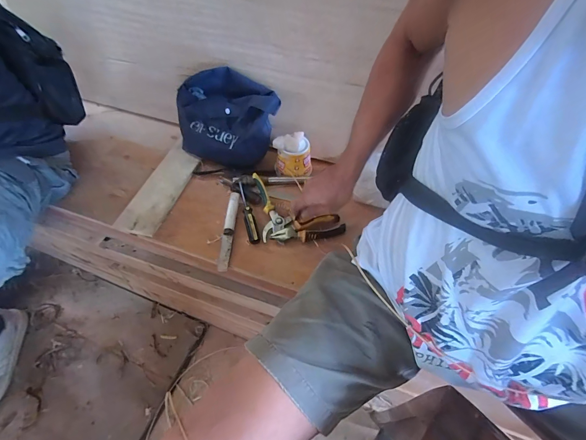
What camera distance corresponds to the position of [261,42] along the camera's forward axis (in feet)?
2.214

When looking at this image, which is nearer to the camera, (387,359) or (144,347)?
(387,359)

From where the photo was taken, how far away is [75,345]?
0.769m

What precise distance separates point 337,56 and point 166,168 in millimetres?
469

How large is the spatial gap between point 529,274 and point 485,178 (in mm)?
80

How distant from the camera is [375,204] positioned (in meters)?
0.667

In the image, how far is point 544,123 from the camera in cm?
15.5

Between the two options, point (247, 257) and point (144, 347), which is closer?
point (247, 257)

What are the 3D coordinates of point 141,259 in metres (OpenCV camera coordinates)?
(-0.344, 0.089, 0.686)

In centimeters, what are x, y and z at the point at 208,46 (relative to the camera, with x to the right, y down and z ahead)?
(-19.9, -41.0, 71.5)

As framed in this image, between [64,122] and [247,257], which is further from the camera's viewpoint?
[64,122]

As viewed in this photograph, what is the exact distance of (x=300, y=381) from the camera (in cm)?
34.9

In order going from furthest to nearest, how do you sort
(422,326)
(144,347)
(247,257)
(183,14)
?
1. (144,347)
2. (183,14)
3. (247,257)
4. (422,326)

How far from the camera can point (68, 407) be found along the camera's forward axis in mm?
698

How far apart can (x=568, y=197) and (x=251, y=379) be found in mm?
329

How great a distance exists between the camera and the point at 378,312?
40.8 centimetres

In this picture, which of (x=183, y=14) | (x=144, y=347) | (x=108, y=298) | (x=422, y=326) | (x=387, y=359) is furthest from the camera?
(x=108, y=298)

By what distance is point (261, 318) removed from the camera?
0.663m

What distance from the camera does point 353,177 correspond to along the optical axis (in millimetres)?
532

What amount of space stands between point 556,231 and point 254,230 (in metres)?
0.511

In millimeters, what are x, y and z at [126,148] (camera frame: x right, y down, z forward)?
(-448, -192, 815)

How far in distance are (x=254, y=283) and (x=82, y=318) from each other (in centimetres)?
54.7

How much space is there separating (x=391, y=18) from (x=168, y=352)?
0.896m
